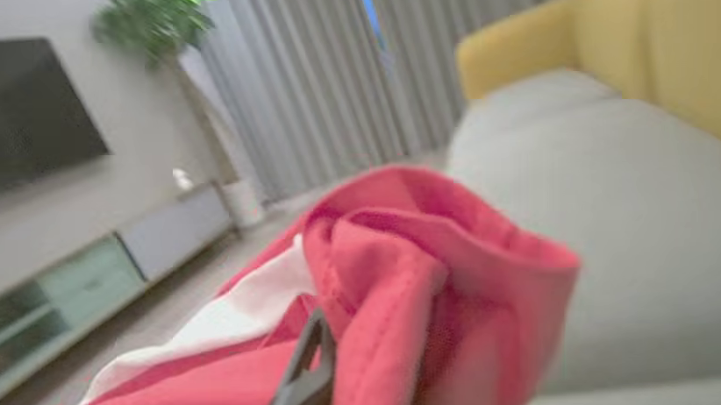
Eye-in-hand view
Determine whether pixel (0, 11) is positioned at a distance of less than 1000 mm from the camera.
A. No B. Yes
A. No
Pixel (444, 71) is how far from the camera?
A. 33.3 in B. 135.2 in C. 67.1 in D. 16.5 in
B. 135.2 in
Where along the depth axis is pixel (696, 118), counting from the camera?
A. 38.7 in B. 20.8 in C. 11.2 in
A. 38.7 in
